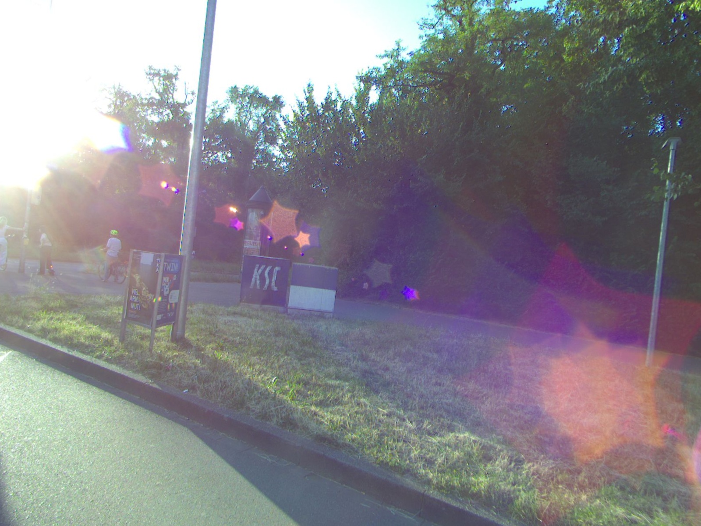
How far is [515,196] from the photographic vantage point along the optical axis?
14156mm

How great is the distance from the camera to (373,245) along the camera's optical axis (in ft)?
57.7

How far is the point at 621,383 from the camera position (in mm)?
6605

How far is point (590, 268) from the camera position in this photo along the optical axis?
13.8 metres

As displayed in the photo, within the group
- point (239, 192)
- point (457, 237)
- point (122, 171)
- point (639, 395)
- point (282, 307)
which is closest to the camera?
point (639, 395)

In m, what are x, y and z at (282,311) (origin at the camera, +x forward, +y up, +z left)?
(10.51, -1.15, 1.67)

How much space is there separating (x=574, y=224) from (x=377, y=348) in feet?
31.8

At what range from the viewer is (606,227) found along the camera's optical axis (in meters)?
13.8

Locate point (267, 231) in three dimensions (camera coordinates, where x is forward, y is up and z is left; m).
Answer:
(24.20, 1.71, 4.64)

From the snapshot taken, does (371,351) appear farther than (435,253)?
No

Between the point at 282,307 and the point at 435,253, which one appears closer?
the point at 282,307

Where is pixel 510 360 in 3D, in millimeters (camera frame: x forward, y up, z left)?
(7387, -1595, -2701)

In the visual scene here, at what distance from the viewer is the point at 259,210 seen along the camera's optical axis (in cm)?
2390

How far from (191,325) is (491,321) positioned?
38.4 feet

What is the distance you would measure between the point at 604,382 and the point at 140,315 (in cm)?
664

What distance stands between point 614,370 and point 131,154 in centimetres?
4359

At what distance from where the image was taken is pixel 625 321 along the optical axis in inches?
514

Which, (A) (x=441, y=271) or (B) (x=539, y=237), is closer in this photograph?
(B) (x=539, y=237)

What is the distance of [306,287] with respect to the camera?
1064 cm

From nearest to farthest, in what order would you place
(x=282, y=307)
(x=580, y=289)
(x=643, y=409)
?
(x=643, y=409) < (x=282, y=307) < (x=580, y=289)

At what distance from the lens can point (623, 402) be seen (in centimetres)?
569

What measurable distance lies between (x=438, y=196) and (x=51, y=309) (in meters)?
11.2

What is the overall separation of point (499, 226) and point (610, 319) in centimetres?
426
